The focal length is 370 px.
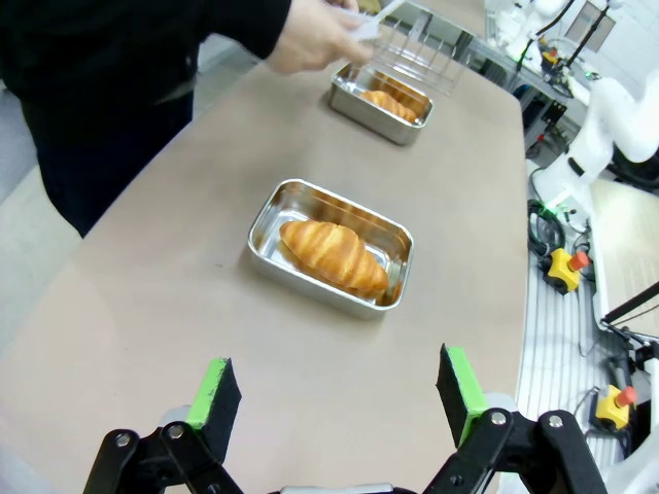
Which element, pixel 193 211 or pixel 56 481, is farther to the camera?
pixel 193 211

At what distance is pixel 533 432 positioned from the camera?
91 mm

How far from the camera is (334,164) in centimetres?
57.6

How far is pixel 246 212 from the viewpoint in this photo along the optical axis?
1.583ft

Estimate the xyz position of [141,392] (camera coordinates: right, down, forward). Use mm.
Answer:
(-193, 144, 332)

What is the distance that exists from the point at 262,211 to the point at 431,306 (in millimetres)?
256

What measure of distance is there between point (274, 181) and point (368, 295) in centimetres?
21.0

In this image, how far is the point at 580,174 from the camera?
2.734ft

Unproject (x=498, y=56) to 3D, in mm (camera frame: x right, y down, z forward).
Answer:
(880, -1020, 1616)

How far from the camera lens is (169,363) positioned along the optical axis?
35.7 centimetres

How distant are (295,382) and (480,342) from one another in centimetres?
26.6

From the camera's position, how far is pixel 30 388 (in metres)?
0.288

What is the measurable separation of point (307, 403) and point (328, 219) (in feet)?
0.769

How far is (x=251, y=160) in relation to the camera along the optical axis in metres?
0.534

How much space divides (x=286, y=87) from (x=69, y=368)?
0.581 metres

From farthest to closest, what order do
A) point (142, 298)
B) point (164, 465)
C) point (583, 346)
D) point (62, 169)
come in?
point (583, 346) > point (62, 169) > point (142, 298) > point (164, 465)

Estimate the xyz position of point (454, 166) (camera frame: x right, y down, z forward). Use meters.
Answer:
(0.238, -0.164, 0.670)

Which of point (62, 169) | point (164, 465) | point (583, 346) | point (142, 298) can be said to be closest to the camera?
point (164, 465)

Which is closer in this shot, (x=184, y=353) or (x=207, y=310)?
(x=184, y=353)

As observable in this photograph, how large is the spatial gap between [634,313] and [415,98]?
0.743m

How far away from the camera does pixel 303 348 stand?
41.2cm

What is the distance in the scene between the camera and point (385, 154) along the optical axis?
0.625m

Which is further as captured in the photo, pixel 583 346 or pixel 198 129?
pixel 583 346
